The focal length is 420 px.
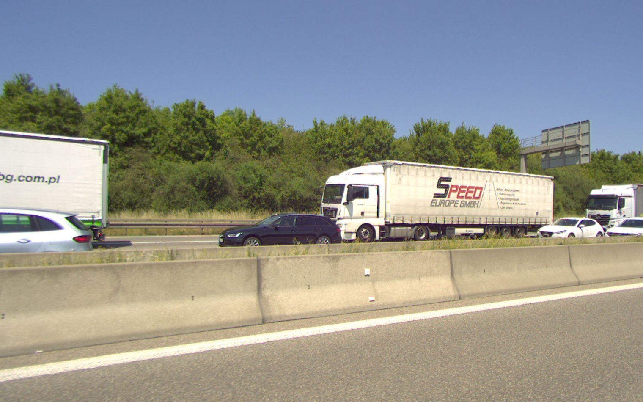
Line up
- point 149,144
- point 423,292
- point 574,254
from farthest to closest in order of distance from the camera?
1. point 149,144
2. point 574,254
3. point 423,292

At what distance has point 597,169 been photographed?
67.5m

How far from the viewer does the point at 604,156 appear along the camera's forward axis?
2727 inches

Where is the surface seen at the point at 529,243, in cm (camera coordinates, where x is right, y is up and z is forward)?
(429, -84, 831)

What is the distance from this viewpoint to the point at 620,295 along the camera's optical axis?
7254 mm

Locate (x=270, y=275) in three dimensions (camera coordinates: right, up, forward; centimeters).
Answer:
(-70, -98, 575)

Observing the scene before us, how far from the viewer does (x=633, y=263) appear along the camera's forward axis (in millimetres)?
9928

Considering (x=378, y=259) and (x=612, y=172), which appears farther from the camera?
(x=612, y=172)

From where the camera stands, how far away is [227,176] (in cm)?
3605

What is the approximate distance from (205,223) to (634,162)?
84.0m

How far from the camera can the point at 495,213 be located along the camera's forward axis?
2512 centimetres

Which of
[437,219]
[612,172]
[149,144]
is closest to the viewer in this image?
[437,219]

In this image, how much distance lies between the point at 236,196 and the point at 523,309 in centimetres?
3220

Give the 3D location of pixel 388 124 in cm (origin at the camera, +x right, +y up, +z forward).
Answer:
(838, 916, 5188)

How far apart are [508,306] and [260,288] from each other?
3810 millimetres

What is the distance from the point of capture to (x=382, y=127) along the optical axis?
50.5 metres

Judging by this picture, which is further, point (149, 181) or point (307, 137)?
point (307, 137)

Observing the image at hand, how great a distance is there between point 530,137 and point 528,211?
14.3 metres

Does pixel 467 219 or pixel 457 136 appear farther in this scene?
pixel 457 136

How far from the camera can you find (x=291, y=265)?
5.86 meters

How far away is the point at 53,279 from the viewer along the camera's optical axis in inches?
183

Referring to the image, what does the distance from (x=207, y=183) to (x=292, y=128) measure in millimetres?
19193

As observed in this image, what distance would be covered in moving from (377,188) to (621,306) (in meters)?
15.1
